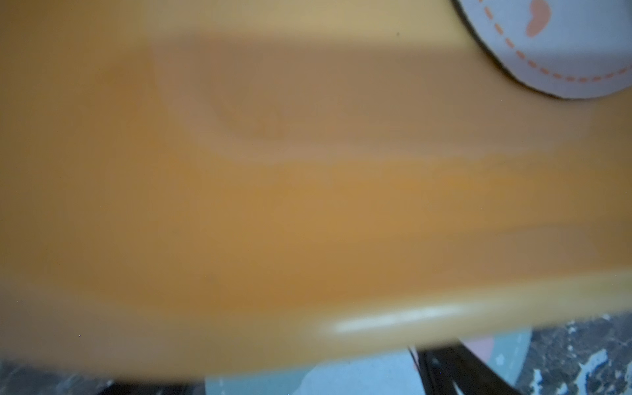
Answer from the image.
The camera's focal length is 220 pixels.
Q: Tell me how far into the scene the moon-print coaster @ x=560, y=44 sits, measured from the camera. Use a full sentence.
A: As far as I can tell, the moon-print coaster @ x=560, y=44 is 95 mm from the camera.
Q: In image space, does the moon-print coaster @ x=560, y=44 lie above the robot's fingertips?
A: Yes.
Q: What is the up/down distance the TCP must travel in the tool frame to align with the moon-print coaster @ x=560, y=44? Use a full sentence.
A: Measured in the wrist cam image, the moon-print coaster @ x=560, y=44's vertical distance from the end effector's aim line is 100 mm up.
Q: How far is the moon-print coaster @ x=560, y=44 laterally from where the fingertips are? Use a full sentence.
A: The lateral move that lines the hand up with the moon-print coaster @ x=560, y=44 is 108 mm to the right.
